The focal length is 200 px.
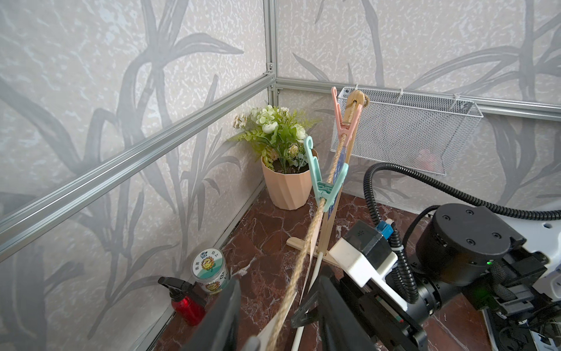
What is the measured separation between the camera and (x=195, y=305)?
1.475 ft

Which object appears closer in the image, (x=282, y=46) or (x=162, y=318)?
(x=162, y=318)

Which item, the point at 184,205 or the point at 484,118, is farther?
the point at 484,118

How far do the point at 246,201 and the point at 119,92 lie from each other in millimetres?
548

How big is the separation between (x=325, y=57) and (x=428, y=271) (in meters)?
0.627

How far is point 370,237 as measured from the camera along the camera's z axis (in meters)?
0.175

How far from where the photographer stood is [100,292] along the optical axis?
1.204 ft

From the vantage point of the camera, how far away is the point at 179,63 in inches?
16.14

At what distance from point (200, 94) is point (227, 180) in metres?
0.270

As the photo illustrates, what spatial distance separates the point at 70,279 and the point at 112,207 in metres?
0.118

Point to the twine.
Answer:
(306, 243)

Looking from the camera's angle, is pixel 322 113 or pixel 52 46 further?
pixel 322 113

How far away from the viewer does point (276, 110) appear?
0.623 meters

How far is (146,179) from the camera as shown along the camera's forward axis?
1.315 feet

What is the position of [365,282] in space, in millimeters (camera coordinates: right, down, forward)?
(76, 88, 172)

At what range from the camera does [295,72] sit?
0.706 m

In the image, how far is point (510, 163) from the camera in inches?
23.25

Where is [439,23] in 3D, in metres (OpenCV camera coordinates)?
(0.408, -0.357, 0.497)
